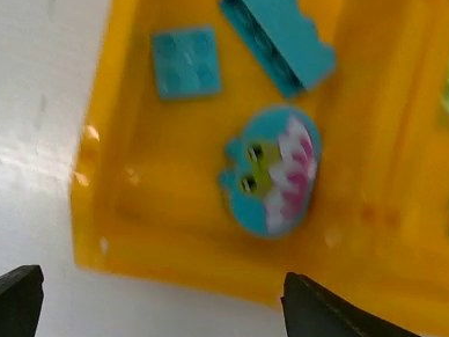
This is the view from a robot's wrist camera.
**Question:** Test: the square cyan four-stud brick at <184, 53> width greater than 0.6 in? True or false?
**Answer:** true

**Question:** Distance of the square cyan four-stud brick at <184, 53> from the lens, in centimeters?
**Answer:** about 22.6 cm

